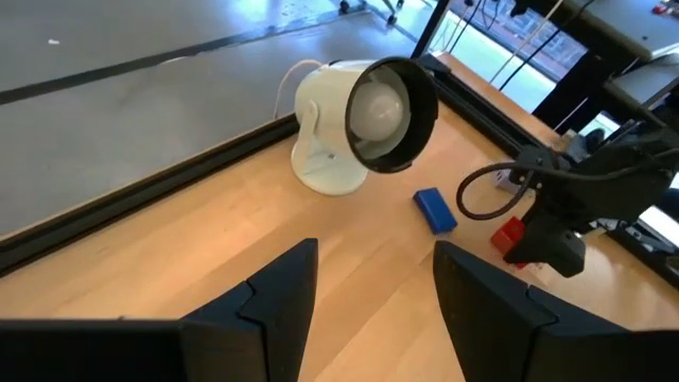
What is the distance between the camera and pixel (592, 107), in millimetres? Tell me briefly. The z-distance from the camera to pixel (592, 107) is 840 mm.
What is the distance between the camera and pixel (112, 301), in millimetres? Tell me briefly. The z-distance from the camera to pixel (112, 301) is 298 mm.
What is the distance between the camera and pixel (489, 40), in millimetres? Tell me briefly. The z-distance from the camera to pixel (489, 40) is 2930 mm.
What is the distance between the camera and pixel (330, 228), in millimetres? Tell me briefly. The z-distance from the camera to pixel (330, 228) is 409 mm.
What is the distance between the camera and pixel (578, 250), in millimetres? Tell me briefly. The z-distance from the camera to pixel (578, 250) is 345 mm.
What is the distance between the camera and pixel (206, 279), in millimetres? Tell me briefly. The z-distance from the camera to pixel (206, 279) is 332 mm.
